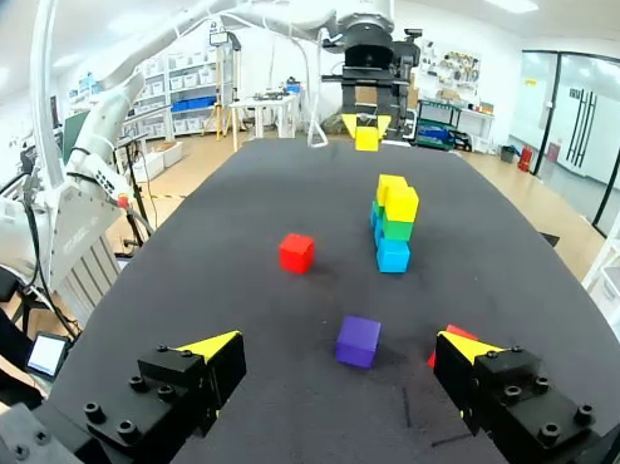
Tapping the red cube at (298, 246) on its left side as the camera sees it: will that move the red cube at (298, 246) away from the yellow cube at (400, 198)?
No.

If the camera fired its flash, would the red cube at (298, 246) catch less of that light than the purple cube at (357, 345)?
Yes.

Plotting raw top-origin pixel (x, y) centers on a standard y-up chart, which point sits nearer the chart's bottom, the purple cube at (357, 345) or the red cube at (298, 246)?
The red cube.

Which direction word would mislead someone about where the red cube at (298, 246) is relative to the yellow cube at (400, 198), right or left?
Right.

